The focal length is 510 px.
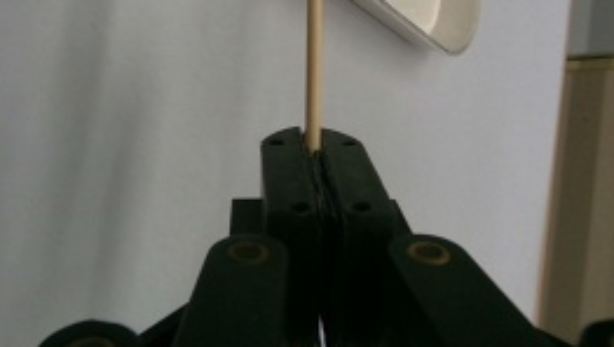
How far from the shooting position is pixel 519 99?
0.355m

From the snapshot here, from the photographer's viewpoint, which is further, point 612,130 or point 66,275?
point 612,130

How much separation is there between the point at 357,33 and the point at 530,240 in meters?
0.268

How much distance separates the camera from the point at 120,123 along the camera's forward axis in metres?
0.123

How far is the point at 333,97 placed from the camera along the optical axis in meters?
0.193

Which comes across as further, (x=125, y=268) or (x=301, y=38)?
(x=301, y=38)

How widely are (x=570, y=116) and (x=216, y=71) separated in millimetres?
1509

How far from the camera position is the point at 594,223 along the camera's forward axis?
1442 mm

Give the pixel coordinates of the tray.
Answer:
(401, 8)

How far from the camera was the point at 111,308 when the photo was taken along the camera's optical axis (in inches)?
4.96

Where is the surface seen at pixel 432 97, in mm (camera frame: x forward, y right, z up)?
(256, 62, 38)

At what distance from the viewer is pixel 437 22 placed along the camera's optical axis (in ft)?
0.802

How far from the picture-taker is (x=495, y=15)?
313 millimetres

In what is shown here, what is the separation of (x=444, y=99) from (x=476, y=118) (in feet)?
0.143

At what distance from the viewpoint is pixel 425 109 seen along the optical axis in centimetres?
25.1

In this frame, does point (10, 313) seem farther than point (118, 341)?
Yes

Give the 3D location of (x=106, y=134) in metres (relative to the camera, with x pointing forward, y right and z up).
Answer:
(0.120, -0.049, 0.009)

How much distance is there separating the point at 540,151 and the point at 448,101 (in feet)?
0.547
